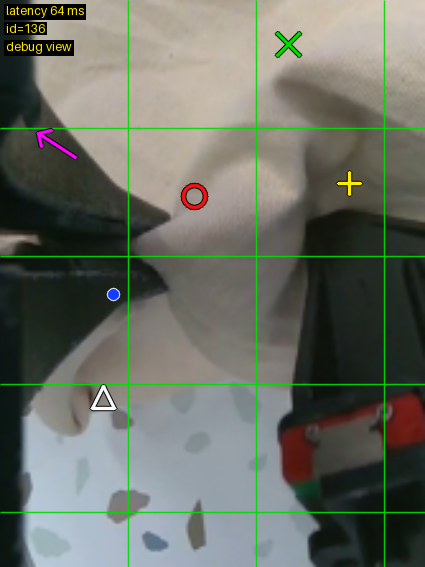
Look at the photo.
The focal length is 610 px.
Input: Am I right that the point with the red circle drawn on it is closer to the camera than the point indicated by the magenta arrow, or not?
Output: No
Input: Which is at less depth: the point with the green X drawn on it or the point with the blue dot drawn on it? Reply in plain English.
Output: It's the point with the blue dot drawn on it.
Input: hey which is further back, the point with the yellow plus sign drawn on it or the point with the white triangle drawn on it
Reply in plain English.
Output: the point with the white triangle drawn on it
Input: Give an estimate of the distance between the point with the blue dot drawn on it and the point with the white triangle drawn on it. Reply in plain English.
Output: About 0.137 metres, straight-line.
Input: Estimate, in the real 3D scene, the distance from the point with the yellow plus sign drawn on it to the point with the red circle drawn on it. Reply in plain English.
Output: 0.042 metres
